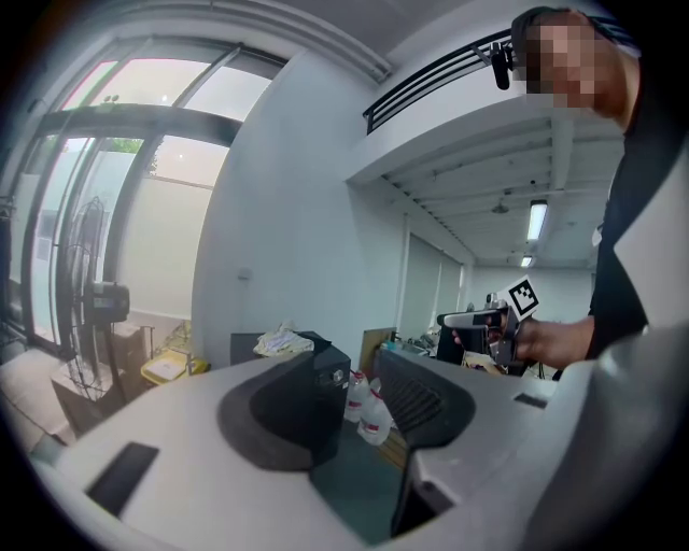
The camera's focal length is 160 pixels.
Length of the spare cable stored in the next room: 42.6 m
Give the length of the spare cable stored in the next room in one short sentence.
The spare cable is 42.6 m long.
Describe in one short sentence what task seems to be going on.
A person seems to be operating a hand-held device with a square black-and-white marker on it.
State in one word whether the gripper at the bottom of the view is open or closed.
Open
What depth does the camera see the machine seen at 328,367 at?
2.4 feet
The surface at 321,243 — depth?
5.0 feet
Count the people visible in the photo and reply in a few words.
One person
Along the viewing direction, how far away is the surface at 359,187?
5.8 feet
